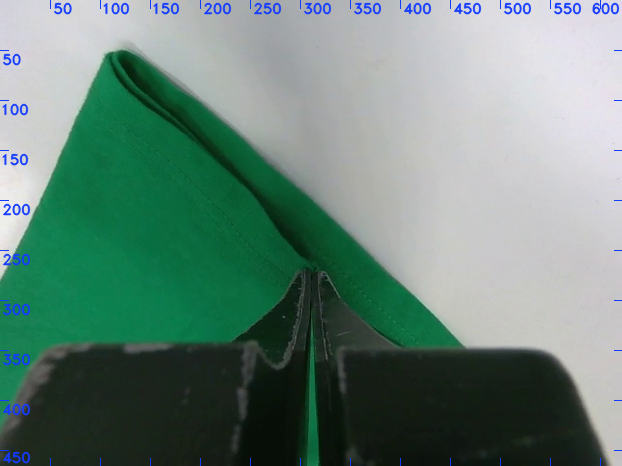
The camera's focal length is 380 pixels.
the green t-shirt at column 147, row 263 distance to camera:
179 millimetres
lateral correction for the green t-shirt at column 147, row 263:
left
